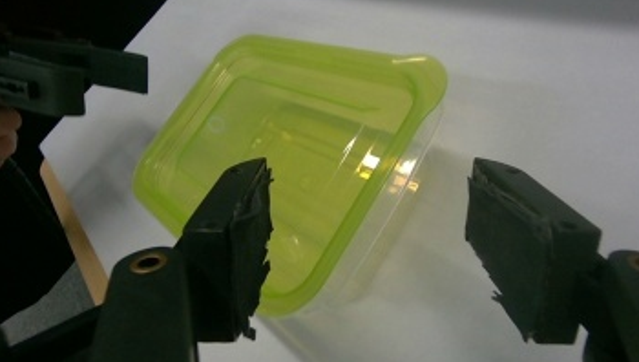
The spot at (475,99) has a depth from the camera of 18.7 centimetres.
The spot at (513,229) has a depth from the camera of 8.0 centimetres.
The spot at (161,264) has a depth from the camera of 6.8 centimetres.
